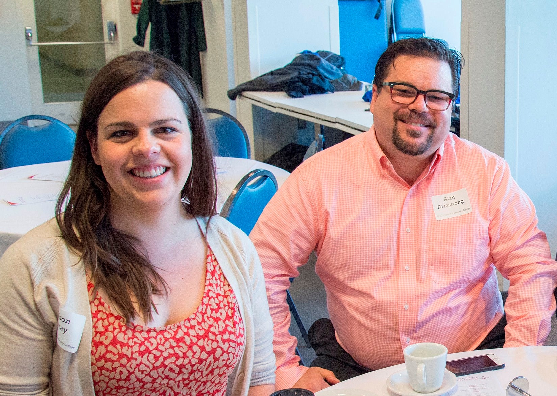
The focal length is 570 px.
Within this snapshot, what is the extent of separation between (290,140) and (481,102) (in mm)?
2998

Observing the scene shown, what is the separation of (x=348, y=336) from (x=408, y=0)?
19.4 feet

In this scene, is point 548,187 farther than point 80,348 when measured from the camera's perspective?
Yes

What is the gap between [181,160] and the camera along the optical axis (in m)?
1.18

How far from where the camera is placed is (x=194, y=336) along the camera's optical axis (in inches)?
44.8

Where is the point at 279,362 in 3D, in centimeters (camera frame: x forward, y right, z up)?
(154, 0, -44)

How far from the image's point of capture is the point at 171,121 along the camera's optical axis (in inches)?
45.9

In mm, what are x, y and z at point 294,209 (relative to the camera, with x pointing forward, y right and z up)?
(1621, 46, -32)

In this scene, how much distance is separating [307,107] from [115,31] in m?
3.94

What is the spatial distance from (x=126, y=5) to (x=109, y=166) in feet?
20.7

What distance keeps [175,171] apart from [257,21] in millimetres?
4370

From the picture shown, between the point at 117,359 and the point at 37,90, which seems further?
the point at 37,90

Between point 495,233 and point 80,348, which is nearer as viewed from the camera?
point 80,348

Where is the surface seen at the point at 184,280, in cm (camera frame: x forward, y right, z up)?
(122, -20, -17)

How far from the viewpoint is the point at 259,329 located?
4.31 ft

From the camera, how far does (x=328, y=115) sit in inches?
138

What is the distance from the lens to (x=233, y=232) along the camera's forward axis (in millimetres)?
1341

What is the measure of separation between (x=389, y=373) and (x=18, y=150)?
288cm

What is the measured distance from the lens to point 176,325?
1136 mm

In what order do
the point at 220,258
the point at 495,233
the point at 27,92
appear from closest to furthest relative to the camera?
the point at 220,258, the point at 495,233, the point at 27,92

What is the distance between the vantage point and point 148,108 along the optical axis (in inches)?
44.7

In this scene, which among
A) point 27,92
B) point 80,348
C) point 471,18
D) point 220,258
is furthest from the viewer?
point 27,92

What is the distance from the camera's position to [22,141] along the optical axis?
131 inches
